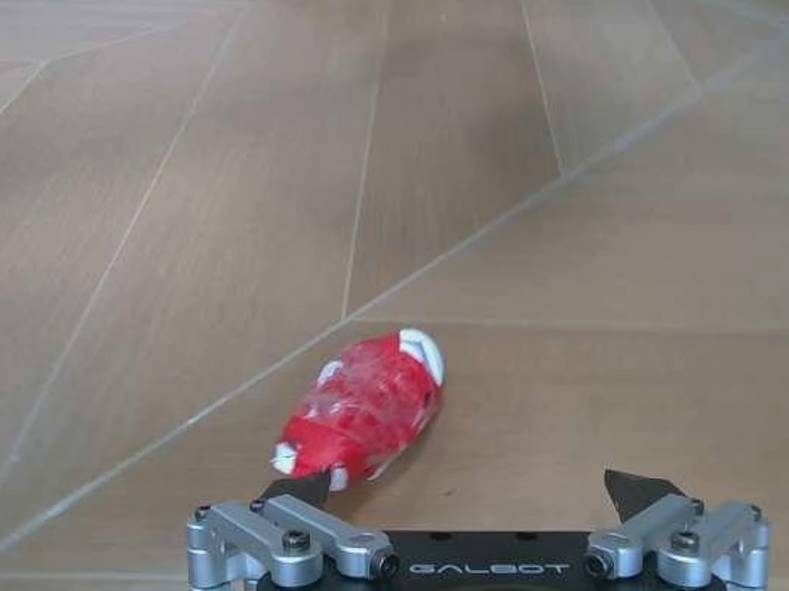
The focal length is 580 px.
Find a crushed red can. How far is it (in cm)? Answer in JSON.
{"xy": [361, 406], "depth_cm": 24.1}
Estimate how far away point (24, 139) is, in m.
0.430
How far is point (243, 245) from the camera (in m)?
0.360
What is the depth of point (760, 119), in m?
0.467
